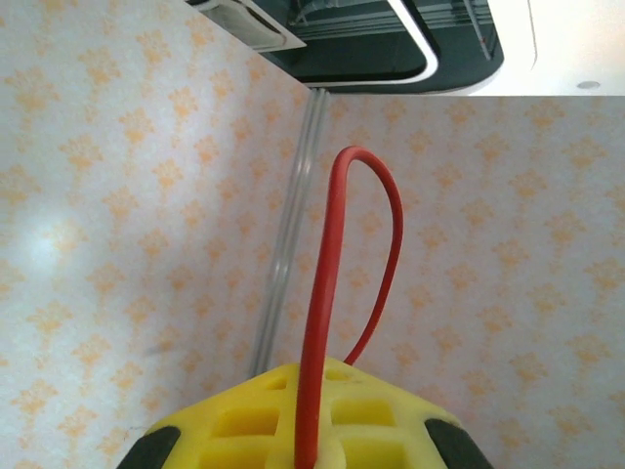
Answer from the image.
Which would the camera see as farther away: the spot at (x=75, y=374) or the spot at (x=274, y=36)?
the spot at (x=274, y=36)
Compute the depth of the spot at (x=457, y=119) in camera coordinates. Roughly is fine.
75 cm
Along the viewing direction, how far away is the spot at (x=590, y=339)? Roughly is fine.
61 cm
